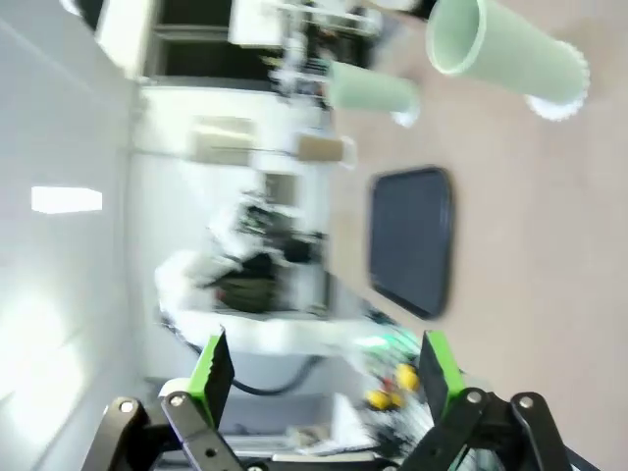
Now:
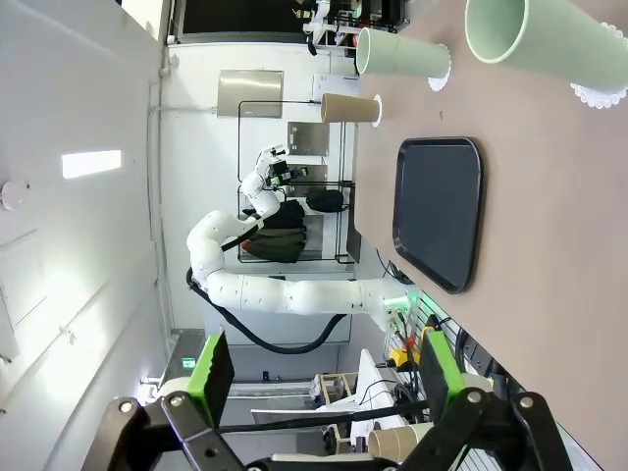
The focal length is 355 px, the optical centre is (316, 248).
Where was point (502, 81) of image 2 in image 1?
[468, 110]
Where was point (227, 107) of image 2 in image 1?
[199, 153]
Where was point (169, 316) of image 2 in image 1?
[142, 365]
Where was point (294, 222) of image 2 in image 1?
[267, 272]
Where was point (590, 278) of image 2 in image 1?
[563, 283]
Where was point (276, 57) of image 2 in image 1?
[249, 106]
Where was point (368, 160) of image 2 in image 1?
[339, 201]
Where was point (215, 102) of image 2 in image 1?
[187, 148]
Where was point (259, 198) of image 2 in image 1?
[236, 241]
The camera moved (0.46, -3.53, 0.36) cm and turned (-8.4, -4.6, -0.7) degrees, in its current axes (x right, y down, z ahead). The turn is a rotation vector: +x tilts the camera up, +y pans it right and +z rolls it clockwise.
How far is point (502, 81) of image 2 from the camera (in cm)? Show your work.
In image 1: (468, 110)
Lens distortion: too large to triangulate
Depth by eye ~ 41.7 cm
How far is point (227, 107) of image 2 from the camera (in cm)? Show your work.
In image 1: (199, 153)
Lens distortion: too large to triangulate
Depth by eye ~ 402.6 cm
